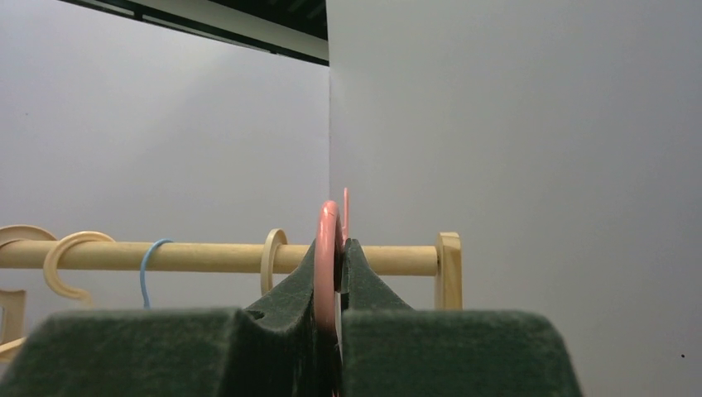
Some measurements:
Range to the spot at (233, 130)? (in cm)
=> 68.2
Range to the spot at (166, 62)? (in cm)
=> 63.1
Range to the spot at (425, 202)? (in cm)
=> 54.1
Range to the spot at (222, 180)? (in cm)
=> 66.3
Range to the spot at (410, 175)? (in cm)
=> 57.1
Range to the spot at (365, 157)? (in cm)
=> 67.5
